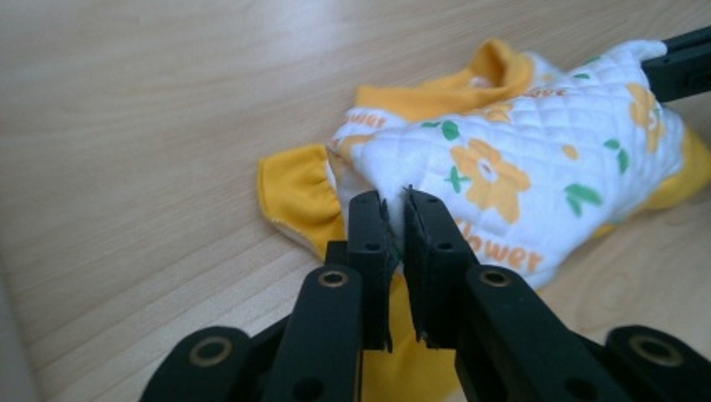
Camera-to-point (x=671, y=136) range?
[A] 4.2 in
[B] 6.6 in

[B] 6.6 in

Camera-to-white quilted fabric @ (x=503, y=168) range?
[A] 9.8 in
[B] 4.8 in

[B] 4.8 in

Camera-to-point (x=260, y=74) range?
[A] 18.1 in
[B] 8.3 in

[B] 8.3 in

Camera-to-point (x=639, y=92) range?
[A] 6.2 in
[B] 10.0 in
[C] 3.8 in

[A] 6.2 in

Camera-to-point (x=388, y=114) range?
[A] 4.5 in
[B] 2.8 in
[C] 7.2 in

[C] 7.2 in

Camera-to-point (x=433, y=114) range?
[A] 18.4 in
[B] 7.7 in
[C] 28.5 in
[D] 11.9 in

[B] 7.7 in

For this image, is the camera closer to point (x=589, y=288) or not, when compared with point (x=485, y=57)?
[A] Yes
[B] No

[A] Yes

